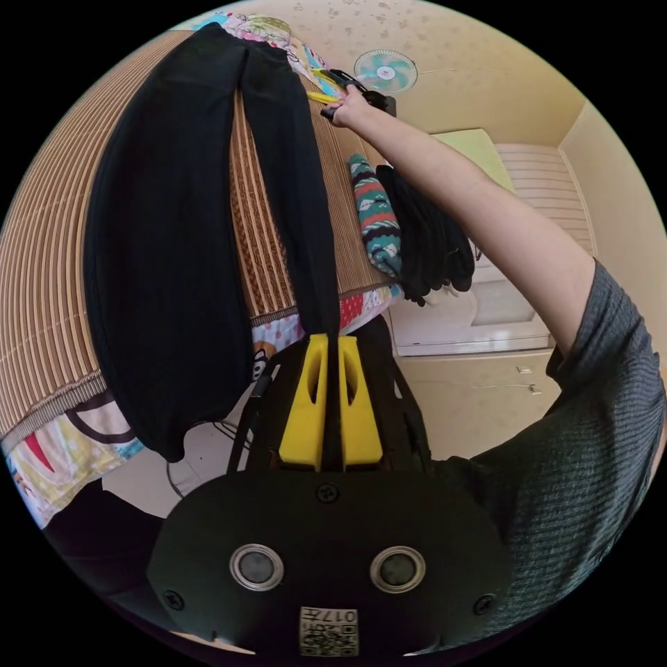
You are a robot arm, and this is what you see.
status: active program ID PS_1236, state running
Give me the depth of the spot at (x=473, y=319). Roughly is fine.
It's roughly 2416mm from the lens.
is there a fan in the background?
yes, near the top
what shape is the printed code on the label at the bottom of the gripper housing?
The printed code is square.
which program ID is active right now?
PS_1236
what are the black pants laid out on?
a brown slatted mat on a bed
